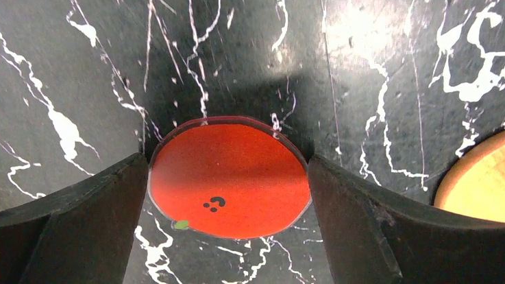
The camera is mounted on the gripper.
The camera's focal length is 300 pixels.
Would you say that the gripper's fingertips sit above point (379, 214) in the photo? Yes.
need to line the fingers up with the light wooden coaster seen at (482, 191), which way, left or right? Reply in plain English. To line up with the light wooden coaster seen at (482, 191), the gripper must shift right.
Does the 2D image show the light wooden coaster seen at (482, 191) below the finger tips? Yes.
